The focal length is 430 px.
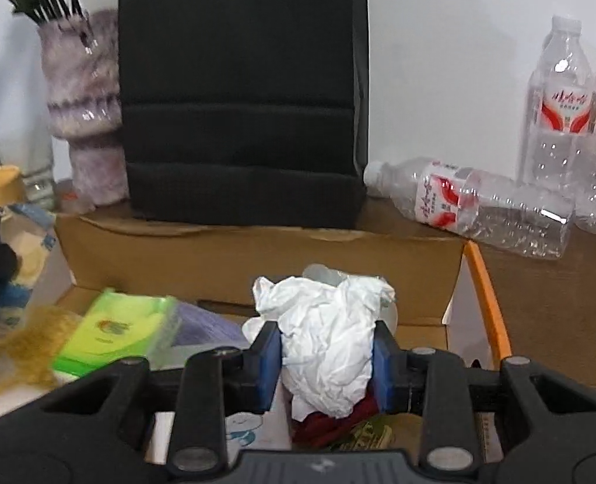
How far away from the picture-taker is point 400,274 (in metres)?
0.281

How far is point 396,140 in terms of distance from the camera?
1.592ft

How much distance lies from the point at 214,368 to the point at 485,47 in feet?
1.477

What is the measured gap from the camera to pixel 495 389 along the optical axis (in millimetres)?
85

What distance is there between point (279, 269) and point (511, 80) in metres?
0.335

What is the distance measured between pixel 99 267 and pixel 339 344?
27.5cm

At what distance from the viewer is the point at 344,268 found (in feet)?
0.940

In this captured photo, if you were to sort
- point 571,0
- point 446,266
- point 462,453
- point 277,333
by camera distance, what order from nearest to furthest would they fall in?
point 462,453
point 277,333
point 446,266
point 571,0

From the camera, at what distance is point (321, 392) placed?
132 mm

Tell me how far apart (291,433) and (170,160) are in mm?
333

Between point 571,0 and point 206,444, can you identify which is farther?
point 571,0

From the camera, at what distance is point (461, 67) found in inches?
16.63

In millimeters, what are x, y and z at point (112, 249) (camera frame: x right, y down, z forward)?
(-149, 7, 326)

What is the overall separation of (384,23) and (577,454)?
1.527 feet

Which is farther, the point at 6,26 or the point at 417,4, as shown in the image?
the point at 6,26

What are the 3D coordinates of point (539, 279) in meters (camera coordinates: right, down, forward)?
(0.211, 0.034, 0.338)

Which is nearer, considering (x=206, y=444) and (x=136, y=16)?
(x=206, y=444)

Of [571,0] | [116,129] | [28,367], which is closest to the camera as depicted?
[28,367]

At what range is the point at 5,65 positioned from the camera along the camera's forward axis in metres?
0.605

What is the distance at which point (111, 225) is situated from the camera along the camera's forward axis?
0.317m

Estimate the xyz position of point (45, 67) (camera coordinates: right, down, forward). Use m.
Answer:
(-0.310, -0.207, 0.432)

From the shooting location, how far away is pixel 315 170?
0.402m

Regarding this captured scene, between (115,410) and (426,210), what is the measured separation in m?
0.388
